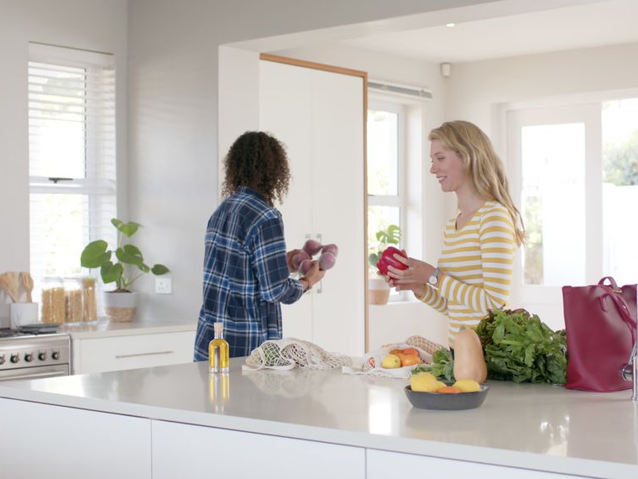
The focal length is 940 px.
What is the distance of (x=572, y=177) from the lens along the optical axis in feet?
22.8

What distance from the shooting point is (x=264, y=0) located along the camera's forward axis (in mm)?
4420

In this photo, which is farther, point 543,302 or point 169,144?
point 543,302

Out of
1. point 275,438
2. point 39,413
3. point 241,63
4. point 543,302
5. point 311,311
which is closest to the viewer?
point 275,438

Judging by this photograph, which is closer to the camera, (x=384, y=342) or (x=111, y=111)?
(x=111, y=111)

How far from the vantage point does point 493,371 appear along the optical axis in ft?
7.57

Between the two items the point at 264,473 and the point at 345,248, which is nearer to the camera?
the point at 264,473

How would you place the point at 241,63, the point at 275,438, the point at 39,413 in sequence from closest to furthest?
the point at 275,438 < the point at 39,413 < the point at 241,63

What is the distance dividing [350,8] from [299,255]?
138 centimetres

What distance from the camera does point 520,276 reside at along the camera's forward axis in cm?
717

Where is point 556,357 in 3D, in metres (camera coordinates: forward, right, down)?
(2.17, 0.55, 0.27)

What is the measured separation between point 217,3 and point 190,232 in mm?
1124

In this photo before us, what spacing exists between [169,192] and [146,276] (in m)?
0.46

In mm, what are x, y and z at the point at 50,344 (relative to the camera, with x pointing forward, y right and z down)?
(4045, -1139, 448)

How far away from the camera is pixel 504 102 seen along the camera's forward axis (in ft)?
23.4

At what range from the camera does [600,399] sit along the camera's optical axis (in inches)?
77.6

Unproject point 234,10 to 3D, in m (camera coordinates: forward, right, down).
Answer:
(4.54, -0.40, -1.10)

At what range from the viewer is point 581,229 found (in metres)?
6.89

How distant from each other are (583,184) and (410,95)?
144 centimetres

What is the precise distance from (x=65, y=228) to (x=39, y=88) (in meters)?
0.72

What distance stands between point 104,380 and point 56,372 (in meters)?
1.69

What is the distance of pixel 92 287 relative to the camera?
4634 mm

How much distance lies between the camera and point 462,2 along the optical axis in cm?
371
